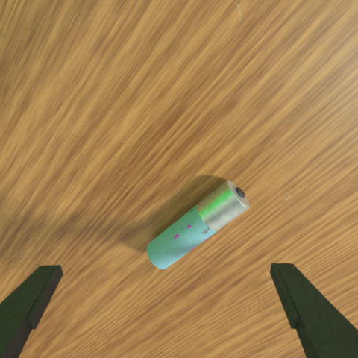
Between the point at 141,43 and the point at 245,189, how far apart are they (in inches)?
2.77

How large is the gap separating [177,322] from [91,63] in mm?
151

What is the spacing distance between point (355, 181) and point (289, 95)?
0.05 metres

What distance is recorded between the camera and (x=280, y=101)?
0.308 feet

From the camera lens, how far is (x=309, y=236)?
0.405 ft

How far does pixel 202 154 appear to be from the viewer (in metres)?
0.10

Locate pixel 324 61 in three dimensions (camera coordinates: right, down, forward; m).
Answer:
(0.049, -0.040, 0.087)

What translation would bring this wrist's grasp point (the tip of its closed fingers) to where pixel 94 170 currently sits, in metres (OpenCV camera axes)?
(-0.031, -0.039, 0.007)

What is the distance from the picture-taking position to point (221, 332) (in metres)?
0.16

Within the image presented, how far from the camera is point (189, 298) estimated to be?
14.7 centimetres

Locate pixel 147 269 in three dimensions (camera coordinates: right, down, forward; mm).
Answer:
(-17, 48, 137)

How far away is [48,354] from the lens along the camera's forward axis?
7.11 inches

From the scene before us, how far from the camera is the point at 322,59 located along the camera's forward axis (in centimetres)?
8.7

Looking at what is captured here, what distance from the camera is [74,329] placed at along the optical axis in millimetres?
166

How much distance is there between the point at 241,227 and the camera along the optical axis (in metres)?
0.12

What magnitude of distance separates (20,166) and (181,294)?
0.350ft

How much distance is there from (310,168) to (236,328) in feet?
0.37

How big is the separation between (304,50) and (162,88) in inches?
1.96

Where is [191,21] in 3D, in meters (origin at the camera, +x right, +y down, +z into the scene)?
(0.004, -0.051, 0.083)
